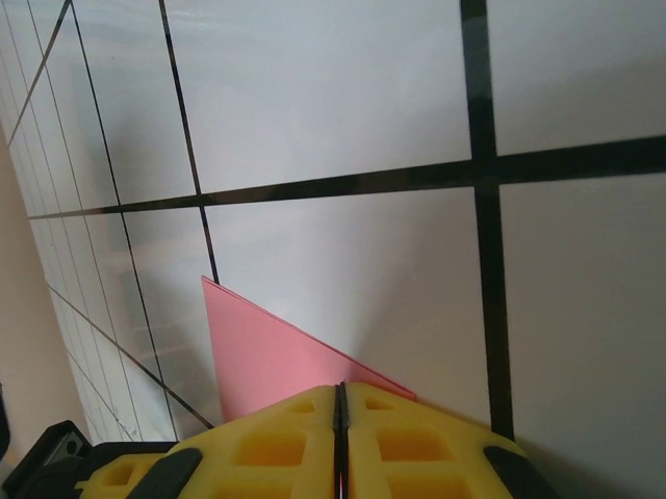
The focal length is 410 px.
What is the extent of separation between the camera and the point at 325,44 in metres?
0.077

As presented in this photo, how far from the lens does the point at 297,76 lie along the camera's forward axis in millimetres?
85

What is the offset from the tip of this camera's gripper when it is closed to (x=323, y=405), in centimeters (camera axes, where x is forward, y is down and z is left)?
(-1.5, -0.6, 0.4)

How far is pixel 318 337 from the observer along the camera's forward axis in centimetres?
10.1

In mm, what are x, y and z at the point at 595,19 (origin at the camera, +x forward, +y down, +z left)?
(45, -26, -29)

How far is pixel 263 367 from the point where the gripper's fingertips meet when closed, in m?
0.042

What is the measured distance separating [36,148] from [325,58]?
15.92 inches

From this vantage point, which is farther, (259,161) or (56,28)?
(56,28)

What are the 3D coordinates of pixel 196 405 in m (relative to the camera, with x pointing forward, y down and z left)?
(0.192, 0.071, 0.064)

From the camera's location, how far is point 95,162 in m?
0.227

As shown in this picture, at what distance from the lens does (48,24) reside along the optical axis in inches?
9.12

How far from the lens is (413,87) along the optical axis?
6.5cm

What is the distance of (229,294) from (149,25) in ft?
0.300

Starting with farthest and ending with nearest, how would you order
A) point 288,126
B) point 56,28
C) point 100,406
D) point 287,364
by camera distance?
1. point 100,406
2. point 56,28
3. point 287,364
4. point 288,126

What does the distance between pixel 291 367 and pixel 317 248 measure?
4.0 cm

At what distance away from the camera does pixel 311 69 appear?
8.1cm

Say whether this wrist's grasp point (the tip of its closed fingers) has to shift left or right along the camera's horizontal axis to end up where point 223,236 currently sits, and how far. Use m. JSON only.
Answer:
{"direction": "left", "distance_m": 0.036}

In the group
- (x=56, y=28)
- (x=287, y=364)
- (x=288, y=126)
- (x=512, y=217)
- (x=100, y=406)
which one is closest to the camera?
(x=512, y=217)

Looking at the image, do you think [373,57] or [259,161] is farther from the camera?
[259,161]

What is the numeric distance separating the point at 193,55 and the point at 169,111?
2.7 centimetres

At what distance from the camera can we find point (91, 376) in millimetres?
469

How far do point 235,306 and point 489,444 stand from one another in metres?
0.089

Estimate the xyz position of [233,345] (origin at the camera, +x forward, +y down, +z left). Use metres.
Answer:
(0.141, 0.032, 0.034)

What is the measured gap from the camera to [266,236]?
108 mm

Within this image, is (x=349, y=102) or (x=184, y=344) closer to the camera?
(x=349, y=102)

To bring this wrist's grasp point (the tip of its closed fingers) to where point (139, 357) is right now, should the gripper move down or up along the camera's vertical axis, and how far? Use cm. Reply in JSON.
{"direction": "down", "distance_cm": 3.0}

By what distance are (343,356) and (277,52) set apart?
6.9cm
